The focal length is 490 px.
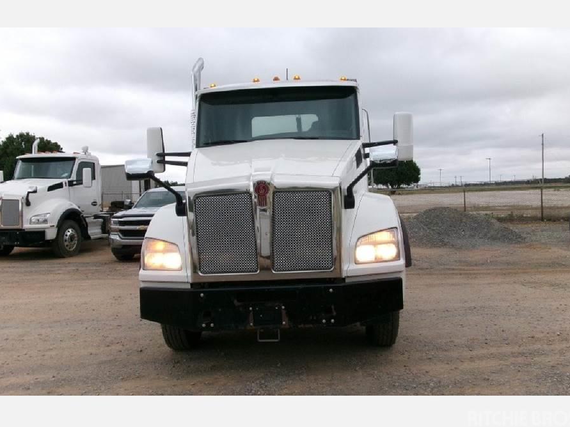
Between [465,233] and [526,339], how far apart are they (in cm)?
968

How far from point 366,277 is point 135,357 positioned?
2.63 m

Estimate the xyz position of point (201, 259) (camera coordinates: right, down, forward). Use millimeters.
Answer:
(-723, 395, 4264)

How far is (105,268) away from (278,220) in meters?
8.61

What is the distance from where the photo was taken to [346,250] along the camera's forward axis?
4.27 metres

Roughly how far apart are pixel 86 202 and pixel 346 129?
1127 cm

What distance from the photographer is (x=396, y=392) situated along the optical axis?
13.3 feet

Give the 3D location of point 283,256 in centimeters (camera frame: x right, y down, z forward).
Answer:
(-1, 37, 421)

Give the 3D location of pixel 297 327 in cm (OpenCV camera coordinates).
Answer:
(10, 98, 421)

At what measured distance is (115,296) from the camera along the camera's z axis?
27.3 ft

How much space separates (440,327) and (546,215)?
17.3 meters

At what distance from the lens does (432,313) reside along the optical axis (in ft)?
21.7

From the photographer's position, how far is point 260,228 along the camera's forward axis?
164 inches

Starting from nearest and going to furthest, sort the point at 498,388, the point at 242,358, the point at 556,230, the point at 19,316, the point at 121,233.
the point at 498,388, the point at 242,358, the point at 19,316, the point at 121,233, the point at 556,230

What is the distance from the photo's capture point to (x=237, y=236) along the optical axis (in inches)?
165

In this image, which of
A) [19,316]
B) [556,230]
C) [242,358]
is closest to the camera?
[242,358]

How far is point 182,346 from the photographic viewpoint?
17.0 feet

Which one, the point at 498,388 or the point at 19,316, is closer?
the point at 498,388

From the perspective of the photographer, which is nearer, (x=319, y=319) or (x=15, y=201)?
(x=319, y=319)

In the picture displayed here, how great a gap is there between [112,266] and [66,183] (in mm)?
3676

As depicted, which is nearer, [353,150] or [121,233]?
[353,150]

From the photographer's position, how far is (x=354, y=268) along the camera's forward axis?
423 cm

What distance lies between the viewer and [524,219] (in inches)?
788
